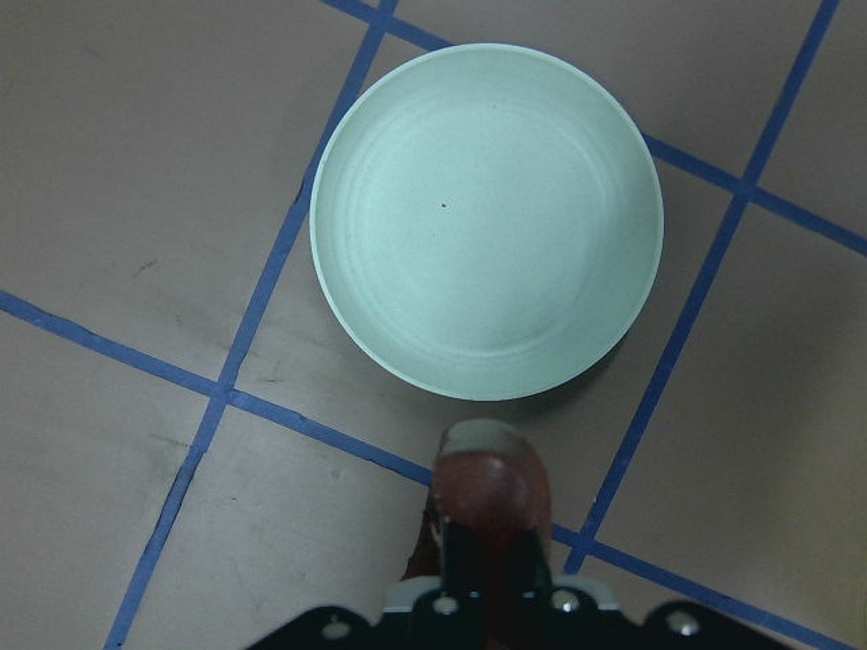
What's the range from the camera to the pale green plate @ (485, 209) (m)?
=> Roughly 0.372 meters from the viewpoint.
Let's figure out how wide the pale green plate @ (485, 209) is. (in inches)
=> 7.9 inches, roughly.
